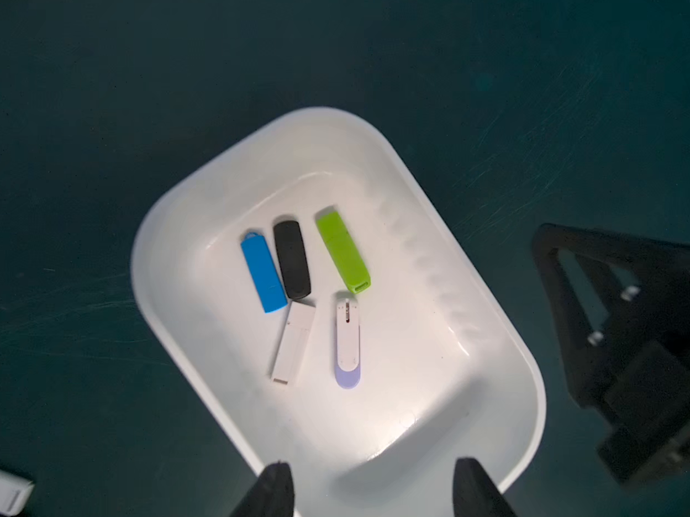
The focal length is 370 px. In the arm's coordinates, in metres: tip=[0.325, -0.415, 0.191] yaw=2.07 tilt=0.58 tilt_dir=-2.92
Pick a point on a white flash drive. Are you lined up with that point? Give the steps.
White flash drive: pixel (346, 351)
Going straight down, the gripper lands at: (335, 340)
Error right in the image ≈ 0.008 m
Error up in the image ≈ -0.008 m
Image right, in the arm's axes = (cos(yaw), sin(yaw)) = (cos(2.07), sin(2.07)) = (-0.479, 0.878)
Image up, in the arm's axes = (-sin(yaw), cos(yaw)) = (-0.878, -0.479)
Move = error right * image right + error up * image up = 0.008 * (-0.479, 0.878) + (-0.008) * (-0.878, -0.479) = (0.003, 0.011) m
Goal = tip + move = (0.325, -0.415) + (0.003, 0.011) = (0.328, -0.404) m
Distance to move = sqrt(0.003^2 + 0.011^2) = 0.011 m
Lined up (within 0.02 m)? 0.011 < 0.02, so yes
